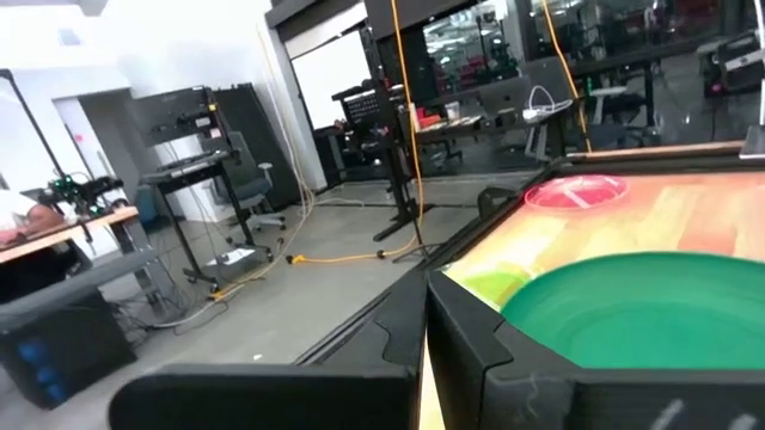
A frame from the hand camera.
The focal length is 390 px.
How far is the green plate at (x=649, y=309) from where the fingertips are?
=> 0.337 m
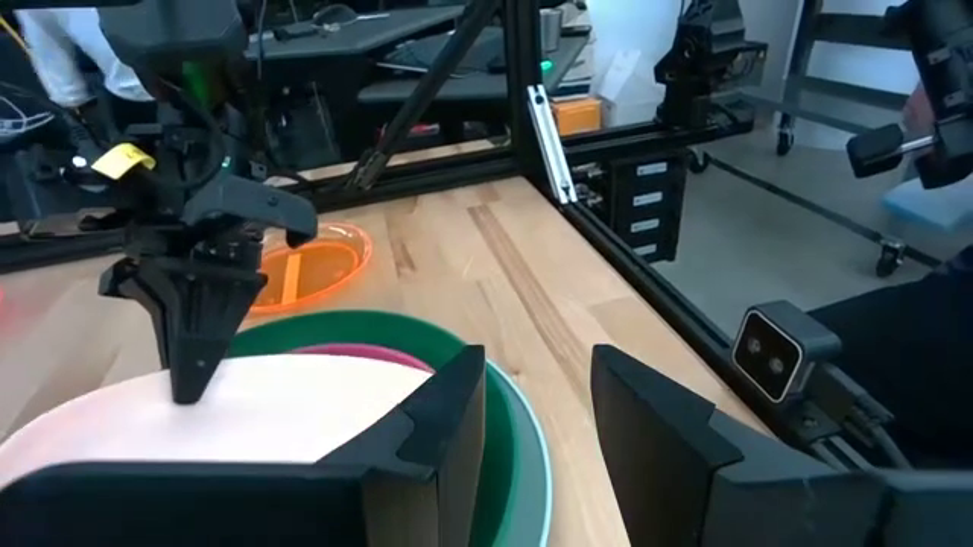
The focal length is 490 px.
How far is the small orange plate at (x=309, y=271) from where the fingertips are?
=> 0.417 m
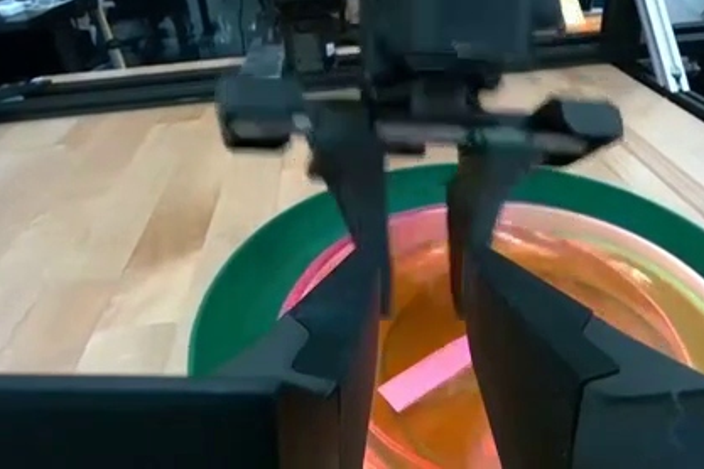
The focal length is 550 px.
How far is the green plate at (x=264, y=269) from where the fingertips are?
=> 0.185 m
